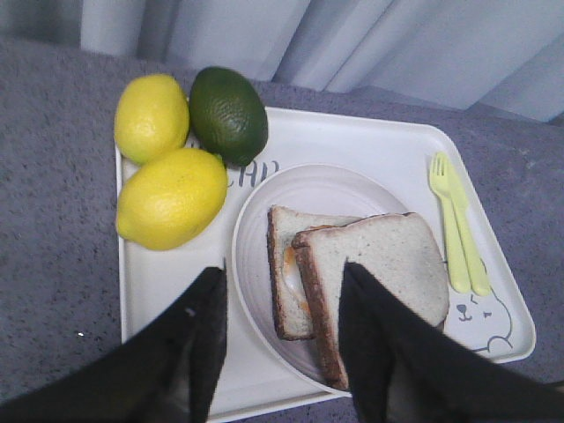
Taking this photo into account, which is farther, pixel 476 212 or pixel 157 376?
pixel 476 212

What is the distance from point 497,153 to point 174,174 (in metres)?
0.43

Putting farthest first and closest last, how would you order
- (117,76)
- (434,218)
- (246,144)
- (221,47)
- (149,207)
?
1. (434,218)
2. (221,47)
3. (117,76)
4. (246,144)
5. (149,207)

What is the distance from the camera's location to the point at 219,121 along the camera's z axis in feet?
1.08

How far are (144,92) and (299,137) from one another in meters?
0.16

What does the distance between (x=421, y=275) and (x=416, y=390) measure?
0.983ft

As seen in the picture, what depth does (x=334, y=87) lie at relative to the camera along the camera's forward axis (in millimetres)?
484

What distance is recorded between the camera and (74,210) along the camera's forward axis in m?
0.32

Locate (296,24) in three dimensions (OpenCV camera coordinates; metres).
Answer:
(0.012, -0.150, 0.387)

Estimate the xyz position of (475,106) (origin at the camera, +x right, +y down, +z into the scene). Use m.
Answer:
(0.260, -0.116, 0.587)

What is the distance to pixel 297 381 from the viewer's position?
317mm

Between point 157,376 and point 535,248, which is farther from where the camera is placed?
point 535,248

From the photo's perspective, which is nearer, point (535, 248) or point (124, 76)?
point (124, 76)

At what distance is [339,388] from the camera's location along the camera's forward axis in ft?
0.95

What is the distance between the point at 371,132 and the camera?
1.545 ft

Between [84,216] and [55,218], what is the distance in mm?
18

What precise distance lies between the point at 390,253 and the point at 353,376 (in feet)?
0.81

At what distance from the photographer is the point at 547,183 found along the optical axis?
560 mm

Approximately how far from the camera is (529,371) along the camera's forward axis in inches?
15.94

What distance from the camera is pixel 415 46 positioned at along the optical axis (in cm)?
50.6

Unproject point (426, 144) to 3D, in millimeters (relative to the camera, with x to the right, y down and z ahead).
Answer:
(163, -53, 493)

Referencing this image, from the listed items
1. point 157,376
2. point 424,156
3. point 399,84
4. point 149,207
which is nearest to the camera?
point 157,376

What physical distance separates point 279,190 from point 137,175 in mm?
142
